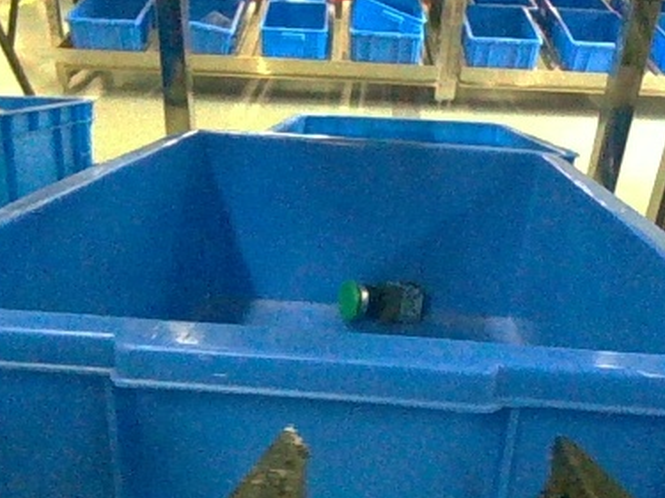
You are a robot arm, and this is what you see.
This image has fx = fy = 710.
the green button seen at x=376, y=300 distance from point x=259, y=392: 0.44m.
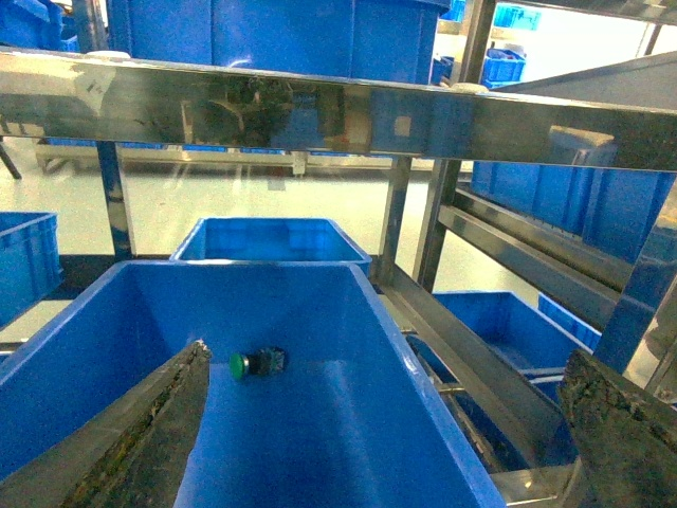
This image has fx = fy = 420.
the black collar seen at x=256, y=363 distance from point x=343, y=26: 0.48m.
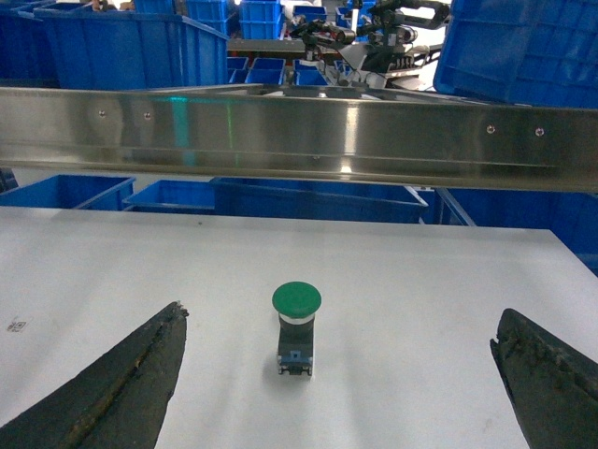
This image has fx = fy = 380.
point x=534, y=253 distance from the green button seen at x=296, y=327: 0.36m.
